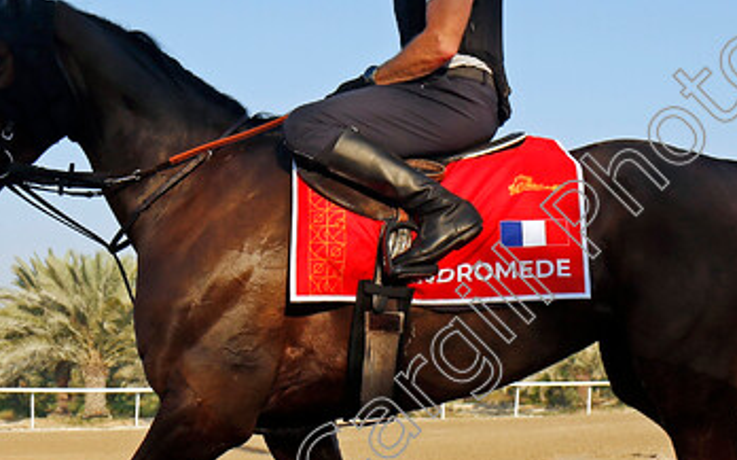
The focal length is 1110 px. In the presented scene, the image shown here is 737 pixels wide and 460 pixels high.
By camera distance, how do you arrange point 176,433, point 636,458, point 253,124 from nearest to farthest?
point 176,433 < point 253,124 < point 636,458

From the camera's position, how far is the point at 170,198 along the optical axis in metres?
4.16

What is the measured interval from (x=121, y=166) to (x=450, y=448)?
52.4 ft

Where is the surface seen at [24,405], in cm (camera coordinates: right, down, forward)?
(-910, 464, 2887)

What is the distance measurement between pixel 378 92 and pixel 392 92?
0.06 metres

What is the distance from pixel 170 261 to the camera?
3.91 metres

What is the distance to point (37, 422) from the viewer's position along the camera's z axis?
86.1 feet

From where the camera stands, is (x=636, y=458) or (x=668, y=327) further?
(x=636, y=458)

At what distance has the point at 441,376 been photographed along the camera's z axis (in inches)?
157

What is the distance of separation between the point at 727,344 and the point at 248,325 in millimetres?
1742

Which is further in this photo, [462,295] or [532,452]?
[532,452]

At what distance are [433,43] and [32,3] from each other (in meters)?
1.55

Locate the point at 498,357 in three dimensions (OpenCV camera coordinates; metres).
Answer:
(0.47, 0.46, 4.04)

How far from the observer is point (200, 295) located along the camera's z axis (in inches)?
150

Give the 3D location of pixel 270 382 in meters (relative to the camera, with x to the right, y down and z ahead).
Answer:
(-0.34, 0.52, 3.77)

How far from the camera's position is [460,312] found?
3.94 m

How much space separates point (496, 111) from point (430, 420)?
82.3ft

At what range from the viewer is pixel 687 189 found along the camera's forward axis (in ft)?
13.7

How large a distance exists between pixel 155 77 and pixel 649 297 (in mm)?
2078

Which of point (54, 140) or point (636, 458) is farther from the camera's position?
point (636, 458)

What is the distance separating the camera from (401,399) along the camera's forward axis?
3.97 meters

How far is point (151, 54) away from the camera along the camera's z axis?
4459mm

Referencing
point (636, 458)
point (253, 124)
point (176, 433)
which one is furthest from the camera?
point (636, 458)
